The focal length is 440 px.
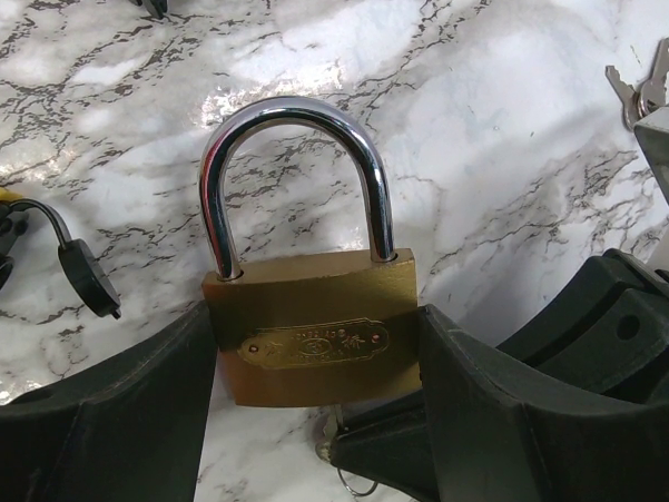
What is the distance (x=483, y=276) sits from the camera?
198 mm

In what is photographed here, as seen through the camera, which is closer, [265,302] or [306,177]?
[265,302]

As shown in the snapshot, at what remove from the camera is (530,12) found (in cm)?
18.5

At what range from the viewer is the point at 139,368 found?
0.090 m

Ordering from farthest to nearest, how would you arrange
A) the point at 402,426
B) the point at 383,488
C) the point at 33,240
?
the point at 383,488, the point at 402,426, the point at 33,240

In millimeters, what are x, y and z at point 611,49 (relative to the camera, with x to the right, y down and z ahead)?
(132, -96, 207)

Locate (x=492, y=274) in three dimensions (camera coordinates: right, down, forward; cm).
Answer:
(7.3, 1.1, 20.0)

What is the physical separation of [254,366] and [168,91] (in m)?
0.092

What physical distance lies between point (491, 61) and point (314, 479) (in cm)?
19.0

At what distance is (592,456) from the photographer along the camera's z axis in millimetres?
49

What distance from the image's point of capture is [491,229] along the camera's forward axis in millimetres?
196

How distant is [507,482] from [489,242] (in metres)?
0.141

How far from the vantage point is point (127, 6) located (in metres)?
0.129

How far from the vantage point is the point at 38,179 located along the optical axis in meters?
0.127

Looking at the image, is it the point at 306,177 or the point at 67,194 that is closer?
the point at 67,194

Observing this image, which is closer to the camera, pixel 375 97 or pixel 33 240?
pixel 33 240

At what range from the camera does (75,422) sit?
0.209 ft

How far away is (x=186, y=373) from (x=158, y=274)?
0.152 feet

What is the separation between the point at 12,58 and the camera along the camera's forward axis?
12.1 centimetres

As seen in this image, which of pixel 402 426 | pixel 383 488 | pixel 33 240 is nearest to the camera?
pixel 33 240

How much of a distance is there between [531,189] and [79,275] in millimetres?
184

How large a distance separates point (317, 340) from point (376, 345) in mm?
19

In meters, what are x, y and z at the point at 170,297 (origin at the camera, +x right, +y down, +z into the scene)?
(-0.055, 0.016, 0.147)
